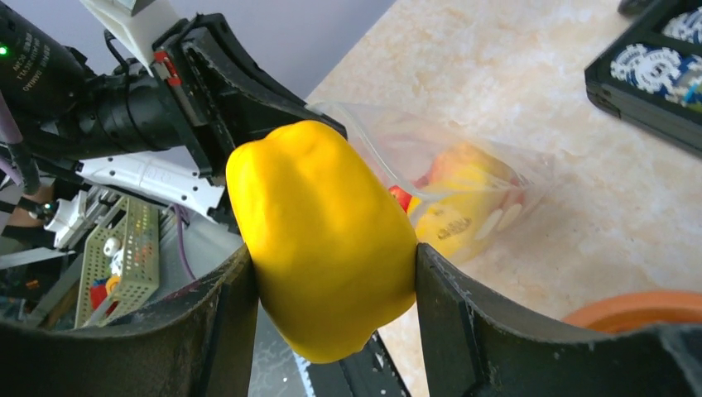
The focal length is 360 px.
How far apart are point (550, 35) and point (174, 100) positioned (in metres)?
0.463

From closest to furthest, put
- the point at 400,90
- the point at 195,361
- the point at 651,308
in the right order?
1. the point at 195,361
2. the point at 651,308
3. the point at 400,90

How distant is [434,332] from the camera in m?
0.116

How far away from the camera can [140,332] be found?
0.201 feet

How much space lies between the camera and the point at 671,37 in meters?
0.325

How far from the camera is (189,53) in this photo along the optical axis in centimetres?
20.7

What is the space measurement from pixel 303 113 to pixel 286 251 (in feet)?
0.473

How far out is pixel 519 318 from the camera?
2.99 inches

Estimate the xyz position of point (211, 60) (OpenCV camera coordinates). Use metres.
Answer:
(-0.082, -0.082, 0.208)

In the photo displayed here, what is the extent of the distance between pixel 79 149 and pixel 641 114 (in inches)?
18.74

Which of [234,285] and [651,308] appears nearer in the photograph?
[234,285]

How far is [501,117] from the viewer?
1.502ft

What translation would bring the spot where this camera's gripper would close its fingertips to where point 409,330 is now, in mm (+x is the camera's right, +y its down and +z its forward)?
(74, 136, 282)

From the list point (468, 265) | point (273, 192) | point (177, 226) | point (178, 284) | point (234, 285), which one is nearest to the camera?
point (234, 285)

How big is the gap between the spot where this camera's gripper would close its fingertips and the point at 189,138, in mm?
143

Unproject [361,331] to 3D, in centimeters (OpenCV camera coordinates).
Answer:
(0.4, 4.9, 13.5)

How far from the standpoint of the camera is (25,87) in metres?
0.200

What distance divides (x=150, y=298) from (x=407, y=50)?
0.758 m

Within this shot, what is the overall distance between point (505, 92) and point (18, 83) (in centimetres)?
47.7

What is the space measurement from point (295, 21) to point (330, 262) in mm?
679

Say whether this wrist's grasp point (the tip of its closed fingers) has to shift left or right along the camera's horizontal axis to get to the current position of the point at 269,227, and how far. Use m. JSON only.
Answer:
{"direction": "left", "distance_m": 0.024}

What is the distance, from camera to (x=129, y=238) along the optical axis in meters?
0.824

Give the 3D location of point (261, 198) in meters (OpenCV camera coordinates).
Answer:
(-0.031, -0.001, 0.125)

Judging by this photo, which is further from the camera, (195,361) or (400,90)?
(400,90)

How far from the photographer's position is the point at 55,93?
8.47 inches

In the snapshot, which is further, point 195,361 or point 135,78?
point 135,78

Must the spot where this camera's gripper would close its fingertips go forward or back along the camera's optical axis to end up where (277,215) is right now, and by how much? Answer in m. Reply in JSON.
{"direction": "back", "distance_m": 0.024}
